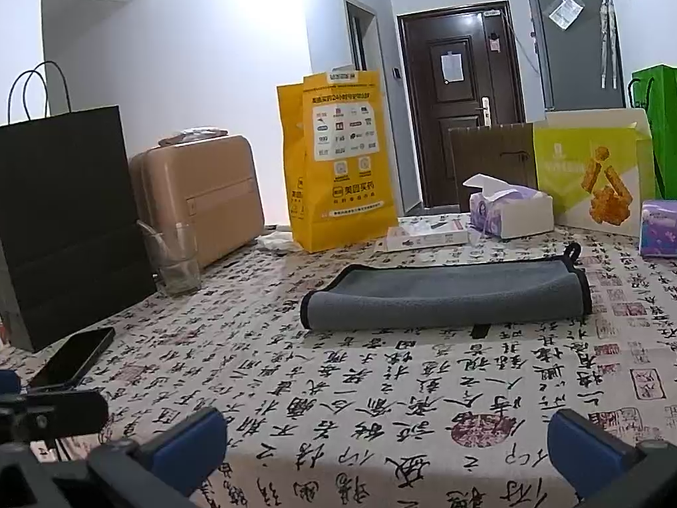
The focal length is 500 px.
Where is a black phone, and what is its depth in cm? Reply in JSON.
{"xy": [82, 349], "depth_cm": 53.6}
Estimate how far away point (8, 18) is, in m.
1.948
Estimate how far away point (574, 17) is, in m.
2.805
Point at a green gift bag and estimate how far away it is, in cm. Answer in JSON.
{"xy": [670, 96], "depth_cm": 65.5}
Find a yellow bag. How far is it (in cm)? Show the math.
Pixel: (341, 202)
Edges: (284, 165), (387, 154)
Apparent span = √((387 − 284)² + (165 − 154)²) = 104 px
Actual span ≈ 19.4 cm
Distance from the camera = focal length × actual span / apparent span = 500 × 19.4 / 104 = 93.3 cm
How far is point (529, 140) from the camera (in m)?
1.443
